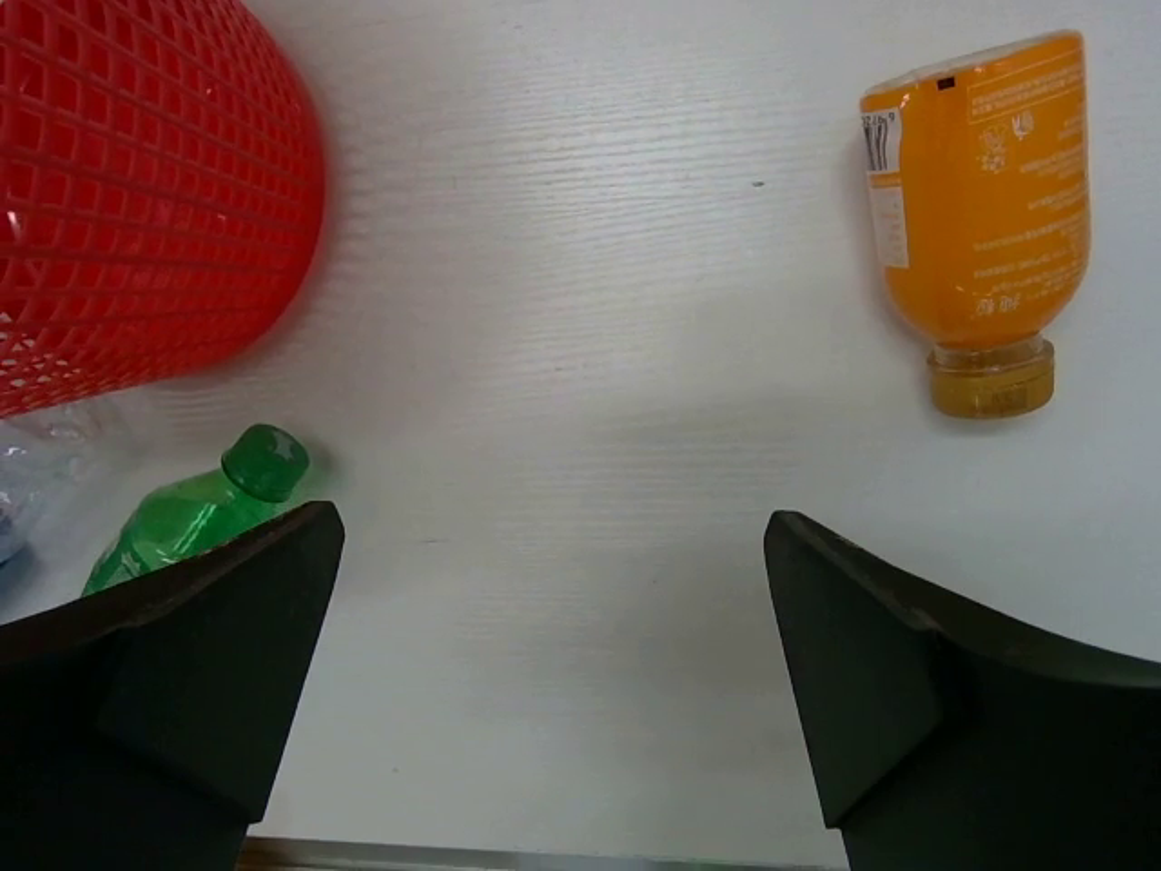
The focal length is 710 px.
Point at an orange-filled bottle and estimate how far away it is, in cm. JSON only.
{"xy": [976, 137], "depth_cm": 20.6}
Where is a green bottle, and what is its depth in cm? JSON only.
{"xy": [191, 516], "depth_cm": 29.7}
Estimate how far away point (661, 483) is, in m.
0.31
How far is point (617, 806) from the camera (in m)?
0.33
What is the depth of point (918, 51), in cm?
26.9
